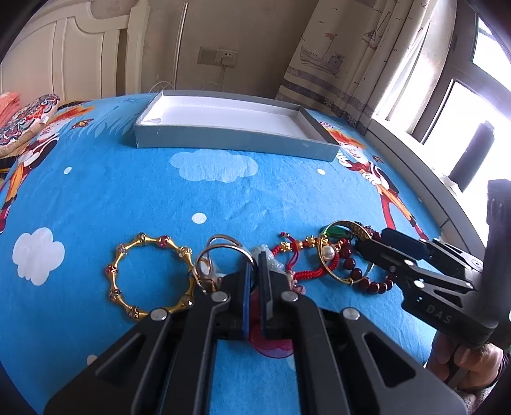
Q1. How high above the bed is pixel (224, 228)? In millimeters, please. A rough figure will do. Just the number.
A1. 0

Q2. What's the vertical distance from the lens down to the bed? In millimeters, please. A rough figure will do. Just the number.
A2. 134

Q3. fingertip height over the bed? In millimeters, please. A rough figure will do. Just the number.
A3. 17

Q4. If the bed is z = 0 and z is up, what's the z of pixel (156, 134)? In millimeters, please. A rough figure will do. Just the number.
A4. 19

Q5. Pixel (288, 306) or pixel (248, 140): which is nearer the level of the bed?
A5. pixel (248, 140)

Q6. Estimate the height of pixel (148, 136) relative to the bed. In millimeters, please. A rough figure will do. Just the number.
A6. 17

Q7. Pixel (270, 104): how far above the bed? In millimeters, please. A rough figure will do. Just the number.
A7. 18

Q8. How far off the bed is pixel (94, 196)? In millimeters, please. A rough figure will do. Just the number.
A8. 0

